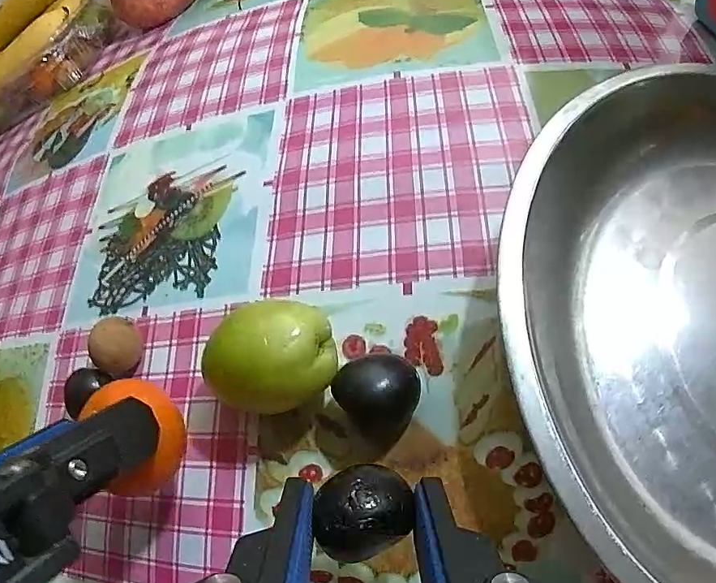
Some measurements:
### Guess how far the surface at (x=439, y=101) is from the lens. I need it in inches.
Depth: 9.0 inches.

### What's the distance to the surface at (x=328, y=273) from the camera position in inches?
It's 7.8 inches away.

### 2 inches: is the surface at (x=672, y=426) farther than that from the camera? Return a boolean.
True

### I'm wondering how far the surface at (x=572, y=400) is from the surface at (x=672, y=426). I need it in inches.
The distance is about 1.6 inches.

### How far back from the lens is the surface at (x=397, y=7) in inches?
Roughly 10.8 inches from the viewpoint.

